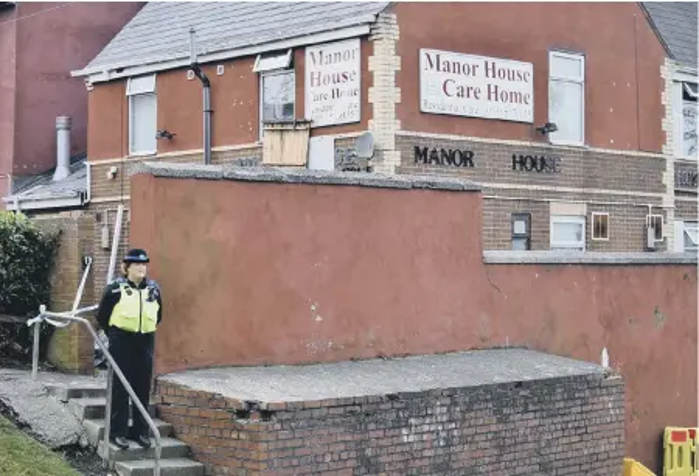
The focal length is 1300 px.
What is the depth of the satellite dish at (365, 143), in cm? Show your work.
Edge pixels: (366, 131), (366, 159)
Physical size ≈ 40.2 cm
Size in pixels = 159 - 131 = 28 px
Distance = focal length × physical size / size in pixels = 1300 × 40.2 / 28 = 1866.4 cm
